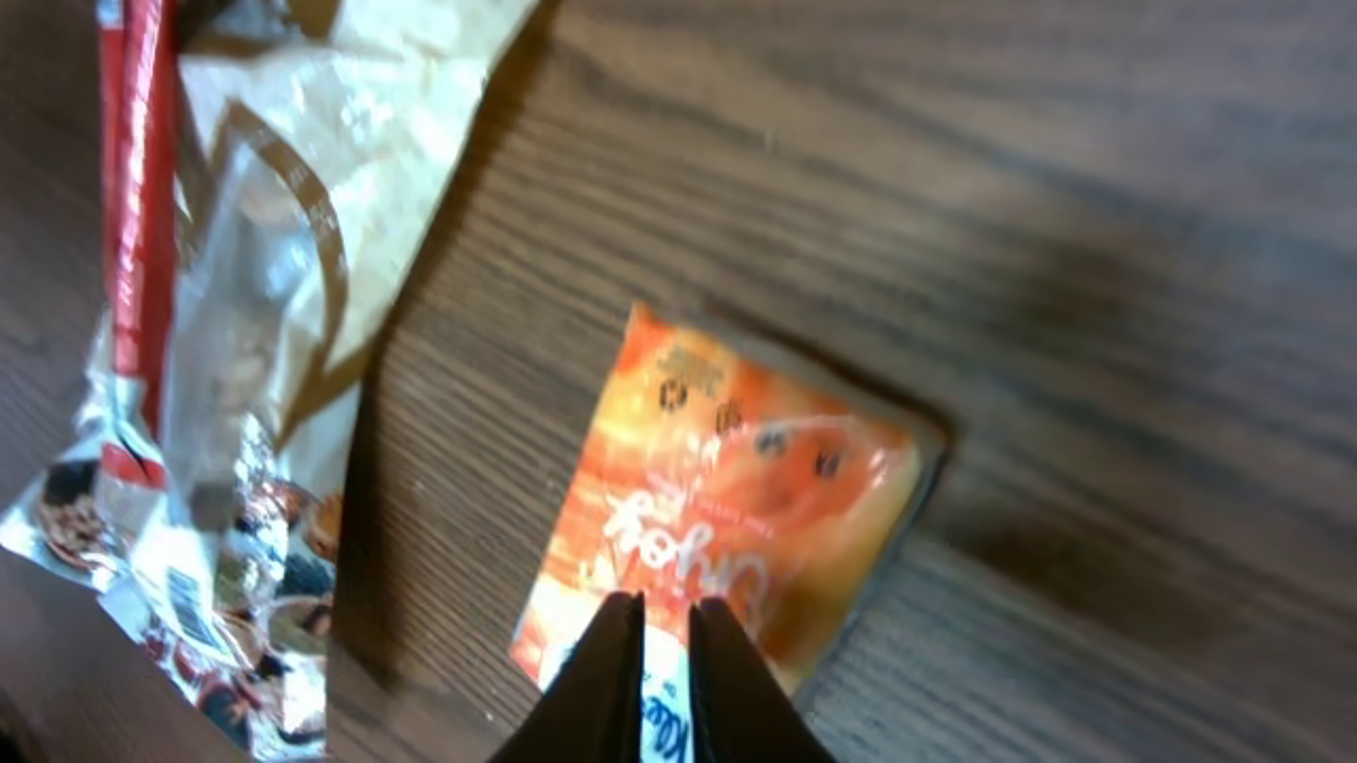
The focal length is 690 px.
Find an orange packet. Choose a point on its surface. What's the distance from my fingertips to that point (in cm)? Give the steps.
Where the fingertips would meet: at (671, 631), depth ≈ 9.5 cm
Orange packet: at (755, 473), depth ≈ 9.9 cm
Forward = object depth − fingertip depth = 9.9 − 9.5 = 0.4 cm
Right of the fingertips ≈ 1.2 cm
Down from the fingertips ≈ -2.1 cm
Total distance = √(forward² + right² + down²) = √(0.4² + 1.2² + (-2.1)²) = 2.5 cm
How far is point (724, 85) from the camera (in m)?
0.129
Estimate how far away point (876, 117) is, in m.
0.116
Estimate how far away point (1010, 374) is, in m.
0.108
